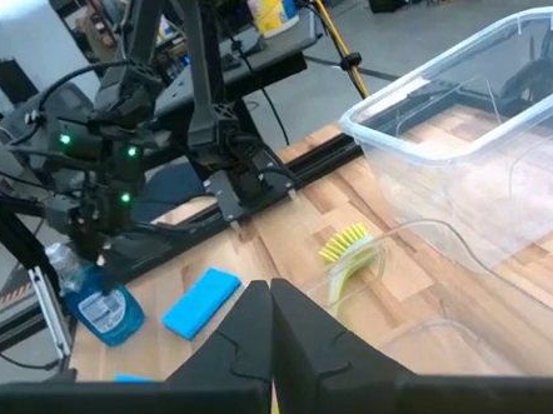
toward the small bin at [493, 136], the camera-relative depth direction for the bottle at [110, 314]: closer
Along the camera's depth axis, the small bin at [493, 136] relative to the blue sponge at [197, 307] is closer.
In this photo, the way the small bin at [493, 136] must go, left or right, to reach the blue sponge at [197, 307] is left.
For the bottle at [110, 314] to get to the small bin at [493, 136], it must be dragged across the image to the right.
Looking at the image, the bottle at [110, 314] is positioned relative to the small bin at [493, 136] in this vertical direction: down.
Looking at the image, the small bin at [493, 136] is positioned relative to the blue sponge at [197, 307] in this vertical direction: up.
